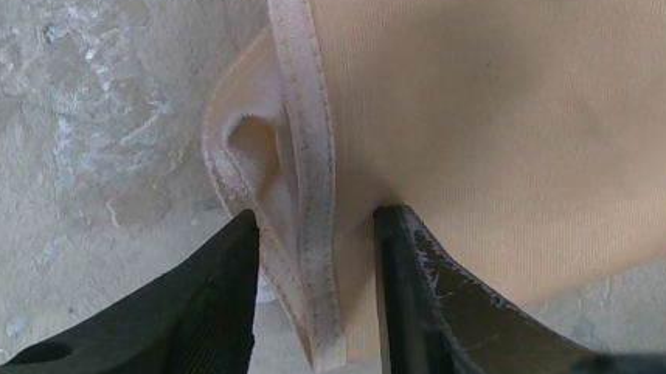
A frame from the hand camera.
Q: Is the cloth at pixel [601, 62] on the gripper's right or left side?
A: From what I can see, right.
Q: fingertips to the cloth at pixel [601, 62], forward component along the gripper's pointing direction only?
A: 0.018 m forward.
